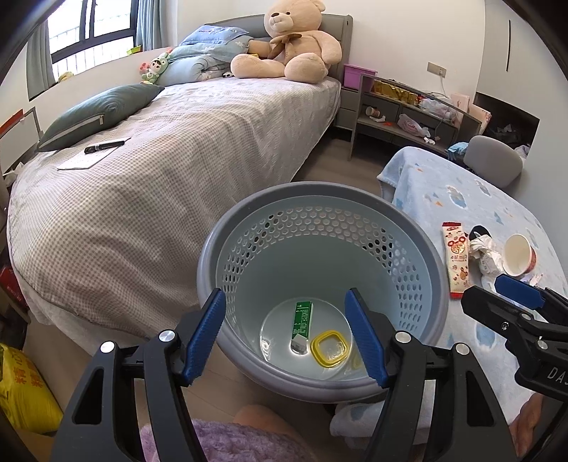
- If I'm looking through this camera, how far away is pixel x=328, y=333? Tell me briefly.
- From where the picture was taken, pixel x=328, y=333 is about 0.390m away.
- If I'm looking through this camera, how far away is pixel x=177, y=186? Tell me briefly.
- From where the picture was taken, pixel x=177, y=186 is about 0.348m away.
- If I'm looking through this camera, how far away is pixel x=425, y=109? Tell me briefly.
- From where the picture was taken, pixel x=425, y=109 is about 1.167m away.
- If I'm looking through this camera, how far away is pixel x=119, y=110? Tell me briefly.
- From where the picture was taken, pixel x=119, y=110 is about 0.387m away.
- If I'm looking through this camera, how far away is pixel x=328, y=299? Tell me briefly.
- From where the picture was taken, pixel x=328, y=299 is about 0.416m away.
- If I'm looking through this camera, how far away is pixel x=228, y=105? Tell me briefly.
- From where the picture was taken, pixel x=228, y=105 is about 0.456m away.
